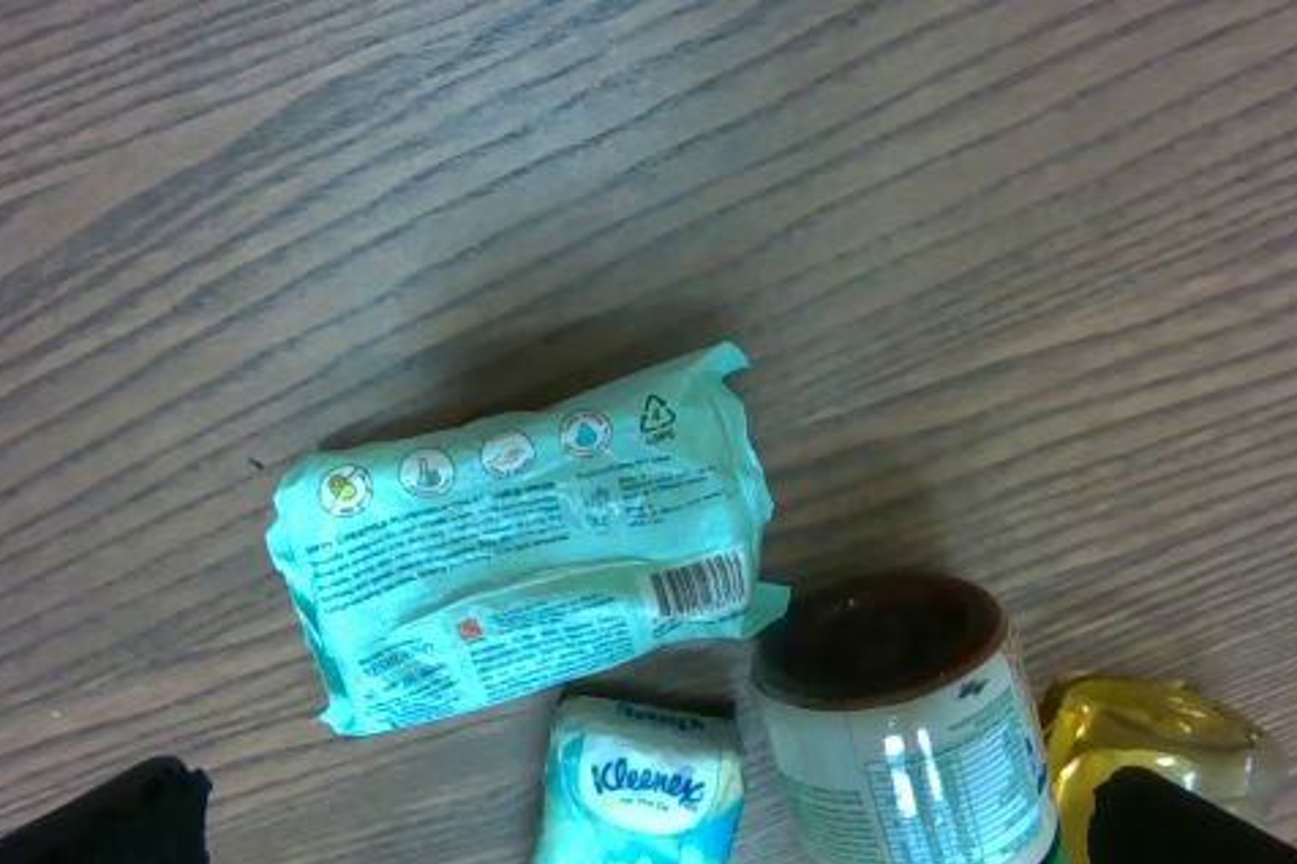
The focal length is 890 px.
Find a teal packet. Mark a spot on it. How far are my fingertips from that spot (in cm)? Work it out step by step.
Where the fingertips would meet: at (669, 811), depth ≈ 9.5 cm
Teal packet: at (519, 546), depth ≈ 21.6 cm
Ahead = object depth − fingertip depth = 21.6 − 9.5 = 12.1 cm
Right of the fingertips ≈ -3.7 cm
Down from the fingertips ≈ -2.0 cm
Distance = √(ahead² + right² + down²) = √(12.1² + (-3.7)² + (-2.0)²) = 12.8 cm
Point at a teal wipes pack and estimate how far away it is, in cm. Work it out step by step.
Position in the image: (644, 780)
Opposite edges: (544, 829), (727, 852)
Size in pixels = √((727 − 544)² + (852 − 829)²) = 184 px
True size ≈ 5.0 cm
Depth = focal length × true size ÷ size in pixels = 890 × 5.0 ÷ 184 = 24.2 cm
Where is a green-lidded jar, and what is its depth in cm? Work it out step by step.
Position in the image: (886, 677)
Opposite edges: (794, 815), (1042, 750)
Size in pixels = √((1042 − 794)² + (815 − 750)²) = 256 px
True size ≈ 6.0 cm
Depth = focal length × true size ÷ size in pixels = 890 × 6.0 ÷ 256 = 20.9 cm
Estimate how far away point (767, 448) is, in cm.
24.0
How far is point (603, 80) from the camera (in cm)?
21.4
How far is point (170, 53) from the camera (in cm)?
20.4
